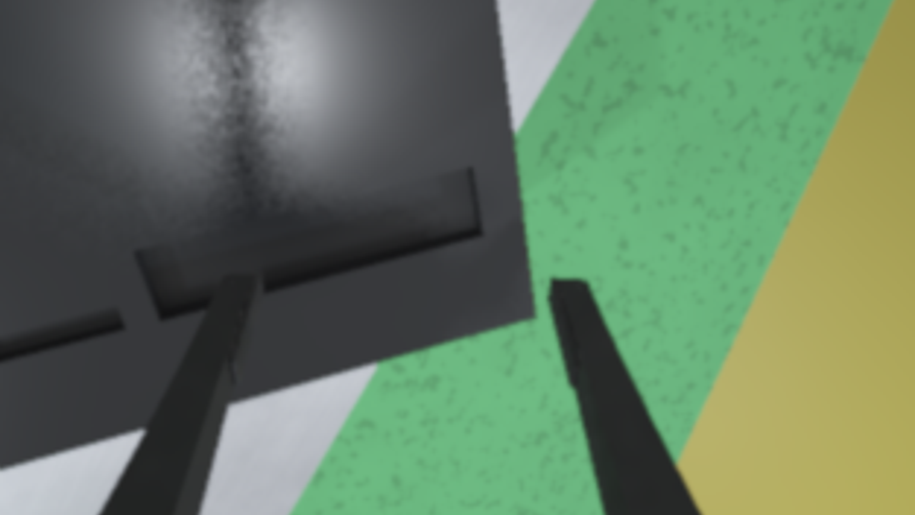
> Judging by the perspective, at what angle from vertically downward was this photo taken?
29 degrees
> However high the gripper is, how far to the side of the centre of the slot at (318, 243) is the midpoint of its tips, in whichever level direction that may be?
19 millimeters
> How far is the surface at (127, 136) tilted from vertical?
90 degrees
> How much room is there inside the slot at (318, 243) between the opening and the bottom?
7 millimeters
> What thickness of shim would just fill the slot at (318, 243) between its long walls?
20 millimeters
